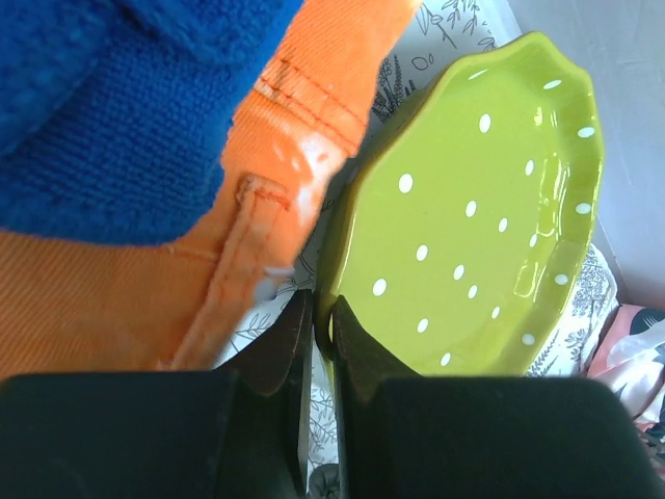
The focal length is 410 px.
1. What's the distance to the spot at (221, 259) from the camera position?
~9.3 cm
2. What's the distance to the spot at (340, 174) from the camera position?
~16.2 cm
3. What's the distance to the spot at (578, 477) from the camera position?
~2.8 cm
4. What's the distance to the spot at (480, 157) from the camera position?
~18.9 cm
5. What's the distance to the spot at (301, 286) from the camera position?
~17.3 cm
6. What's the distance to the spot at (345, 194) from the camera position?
~14.0 cm
